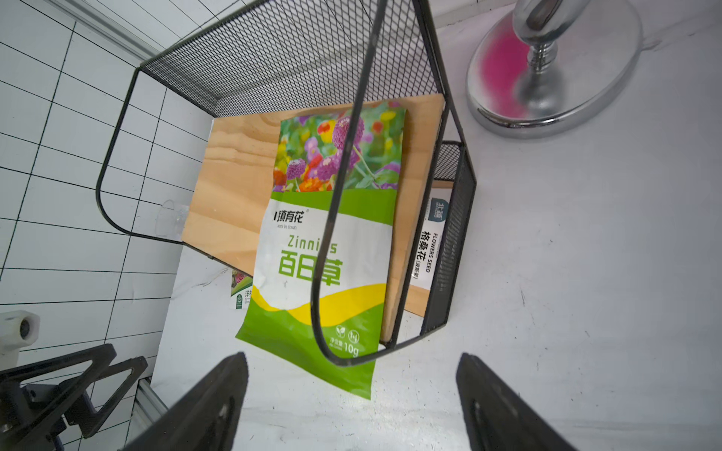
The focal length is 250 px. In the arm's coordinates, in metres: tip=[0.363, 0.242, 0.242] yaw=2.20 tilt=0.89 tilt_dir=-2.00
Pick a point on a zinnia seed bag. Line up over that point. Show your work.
Zinnia seed bag: at (296, 273)
Spot straight below the gripper: (460, 327)
Gap right in the image ≈ -0.077 m
Gap up in the image ≈ 0.041 m
Image right, in the arm's axes = (cos(yaw), sin(yaw)) = (cos(2.20), sin(2.20)) = (-0.589, 0.808)
Image up, in the arm's axes = (-sin(yaw), cos(yaw)) = (-0.808, -0.589)
Move = gap right · image right + gap up · image up = -0.077 · (-0.589, 0.808) + 0.041 · (-0.808, -0.589) = (0.012, -0.086) m
Target = tip + move = (0.363, 0.242) + (0.012, -0.086) = (0.375, 0.156) m
Length of the move = √(0.012² + (-0.086)²) = 0.087 m
Lined up already (within 0.02 m)? 0.087 ≥ 0.02, so no
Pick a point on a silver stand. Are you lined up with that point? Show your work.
Silver stand: at (554, 74)
Spot straight below the gripper: (460, 327)
Gap right in the image ≈ 0.120 m
Gap up in the image ≈ 0.231 m
Image right, in the arm's axes = (cos(yaw), sin(yaw)) = (cos(2.20), sin(2.20)) = (-0.589, 0.808)
Image up, in the arm's axes = (-sin(yaw), cos(yaw)) = (-0.808, -0.589)
Move = gap right · image right + gap up · image up = 0.120 · (-0.589, 0.808) + 0.231 · (-0.808, -0.589) = (-0.257, -0.039) m
Target = tip + move = (0.363, 0.242) + (-0.257, -0.039) = (0.106, 0.203) m
Length of the move = √((-0.257)² + (-0.039)²) = 0.260 m
Lined up (within 0.02 m)? 0.260 ≥ 0.02, so no
